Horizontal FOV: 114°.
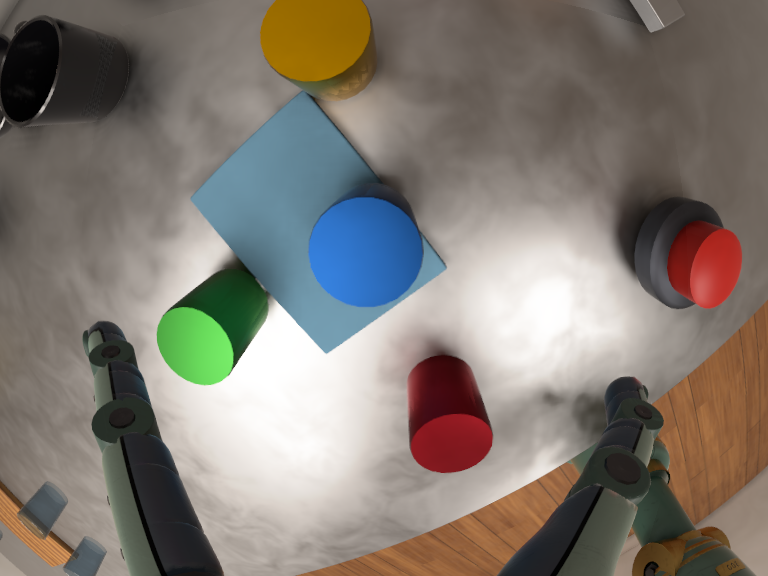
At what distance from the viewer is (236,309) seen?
0.894 feet

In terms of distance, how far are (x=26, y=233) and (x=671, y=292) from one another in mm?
669

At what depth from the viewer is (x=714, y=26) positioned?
22.2 cm

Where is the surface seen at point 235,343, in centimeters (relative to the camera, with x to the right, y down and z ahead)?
(-10.4, 3.9, 25.6)

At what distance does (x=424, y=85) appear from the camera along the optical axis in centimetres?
26.7

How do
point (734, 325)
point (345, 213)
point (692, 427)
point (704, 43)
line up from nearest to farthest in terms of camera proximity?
1. point (345, 213)
2. point (704, 43)
3. point (734, 325)
4. point (692, 427)

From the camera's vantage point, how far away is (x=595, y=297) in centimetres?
32.4

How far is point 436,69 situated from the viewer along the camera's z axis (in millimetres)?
262

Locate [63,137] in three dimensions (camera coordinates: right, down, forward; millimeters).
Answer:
(-323, -152, 275)

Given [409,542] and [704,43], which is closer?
[704,43]

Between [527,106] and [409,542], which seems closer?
[527,106]

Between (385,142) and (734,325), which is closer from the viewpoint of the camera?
(385,142)

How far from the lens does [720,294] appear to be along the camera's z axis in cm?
23.5

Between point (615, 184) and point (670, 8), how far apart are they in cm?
17.0

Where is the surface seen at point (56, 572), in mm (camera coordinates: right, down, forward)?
(-1074, 933, 688)

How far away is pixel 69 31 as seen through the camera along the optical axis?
0.568 ft

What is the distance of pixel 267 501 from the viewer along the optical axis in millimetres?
427

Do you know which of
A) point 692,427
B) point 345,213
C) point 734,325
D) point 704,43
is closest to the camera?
point 345,213

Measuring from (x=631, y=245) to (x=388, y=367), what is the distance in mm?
255

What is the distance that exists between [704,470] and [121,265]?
2.98 meters

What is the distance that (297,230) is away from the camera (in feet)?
0.97

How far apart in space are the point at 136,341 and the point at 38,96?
0.881ft

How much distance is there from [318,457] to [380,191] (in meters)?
0.30
